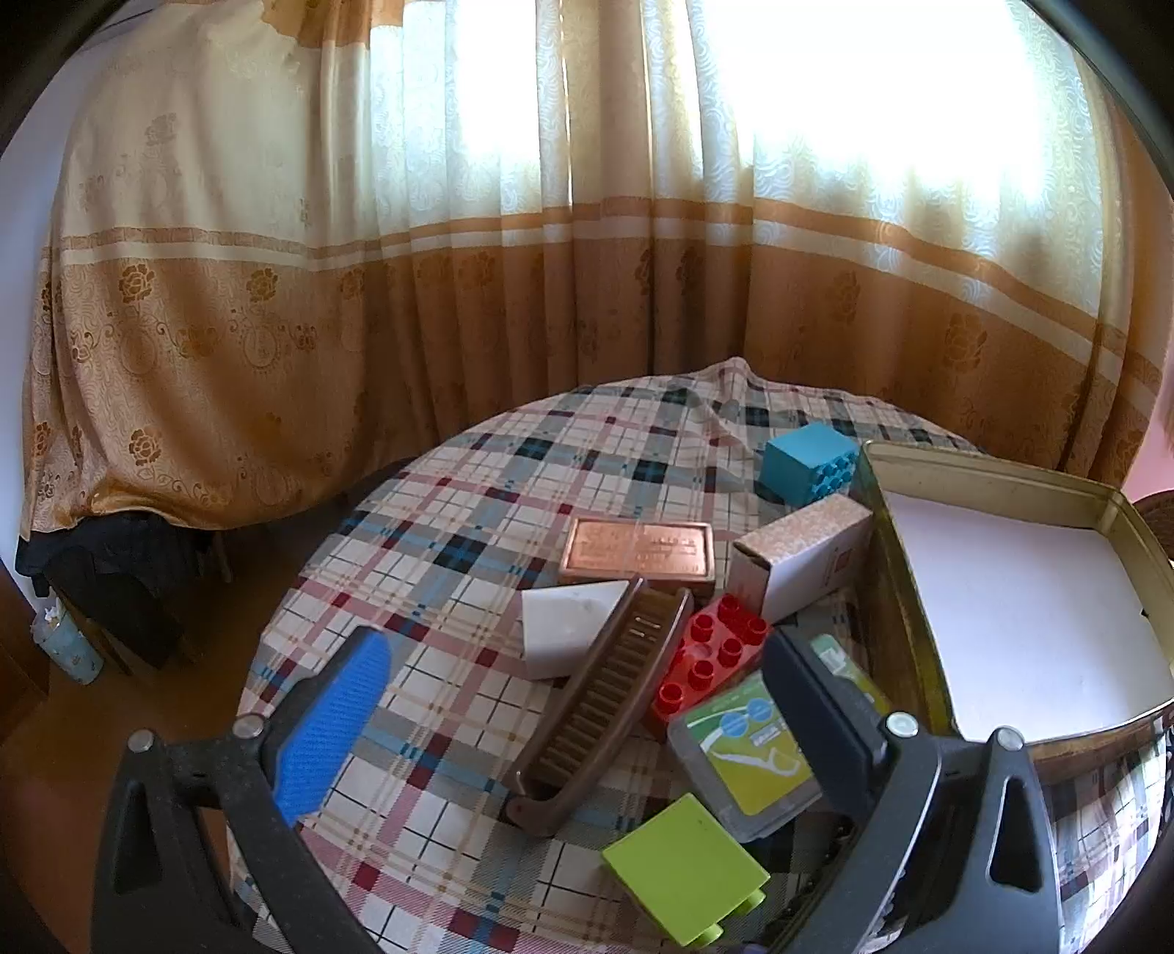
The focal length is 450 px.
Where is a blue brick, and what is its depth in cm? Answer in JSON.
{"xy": [808, 463], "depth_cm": 24.1}
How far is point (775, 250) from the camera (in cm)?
47.5
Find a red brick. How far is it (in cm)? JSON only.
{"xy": [712, 654], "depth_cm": 15.9}
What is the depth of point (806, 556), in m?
0.167
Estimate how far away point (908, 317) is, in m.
0.416
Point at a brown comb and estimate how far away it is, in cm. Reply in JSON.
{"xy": [602, 698], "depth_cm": 13.7}
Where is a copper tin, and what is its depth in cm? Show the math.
Pixel: (639, 551)
Edge pixels: (565, 545), (713, 562)
Size in the image = √((713 - 565)² + (562 - 545)²) = 149 px
Real size ≈ 7.2 cm
Depth = focal length × real size / size in the image = 450 × 7.2 / 149 = 21.7 cm
